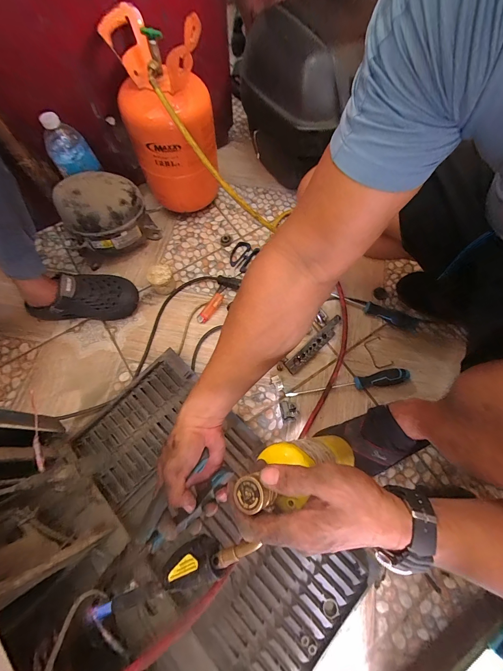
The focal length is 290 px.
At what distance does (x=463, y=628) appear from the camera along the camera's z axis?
0.461 metres

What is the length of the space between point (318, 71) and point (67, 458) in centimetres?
87.7

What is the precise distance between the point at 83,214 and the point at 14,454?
1.475 ft

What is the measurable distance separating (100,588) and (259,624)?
0.909 feet

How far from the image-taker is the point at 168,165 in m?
0.615

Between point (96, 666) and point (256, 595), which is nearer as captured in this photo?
point (96, 666)

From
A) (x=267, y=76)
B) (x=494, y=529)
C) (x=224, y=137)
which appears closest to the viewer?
(x=494, y=529)

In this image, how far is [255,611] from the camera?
1.568ft

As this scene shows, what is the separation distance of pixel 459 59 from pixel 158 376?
23.02 inches

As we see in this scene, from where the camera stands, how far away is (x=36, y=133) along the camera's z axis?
0.570 m

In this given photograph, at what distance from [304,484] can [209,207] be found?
2.405 ft

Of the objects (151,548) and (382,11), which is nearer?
(382,11)

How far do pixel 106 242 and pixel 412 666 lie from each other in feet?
3.083

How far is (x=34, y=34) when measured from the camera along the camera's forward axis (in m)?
0.520

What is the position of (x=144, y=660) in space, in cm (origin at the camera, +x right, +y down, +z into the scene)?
(-11.0, 33.5, 30.7)

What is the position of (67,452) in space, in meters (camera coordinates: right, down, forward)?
(-0.306, 0.194, 0.490)

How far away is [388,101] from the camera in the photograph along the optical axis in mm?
189

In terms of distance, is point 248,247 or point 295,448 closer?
point 295,448

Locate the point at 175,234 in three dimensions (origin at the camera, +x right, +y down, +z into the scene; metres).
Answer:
(-0.201, -0.268, 0.761)

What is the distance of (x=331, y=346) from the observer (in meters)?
0.641

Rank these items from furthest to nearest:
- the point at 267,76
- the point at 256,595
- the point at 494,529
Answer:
the point at 267,76
the point at 256,595
the point at 494,529

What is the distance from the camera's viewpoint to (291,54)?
0.700 metres

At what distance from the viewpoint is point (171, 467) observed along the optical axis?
13.34 inches
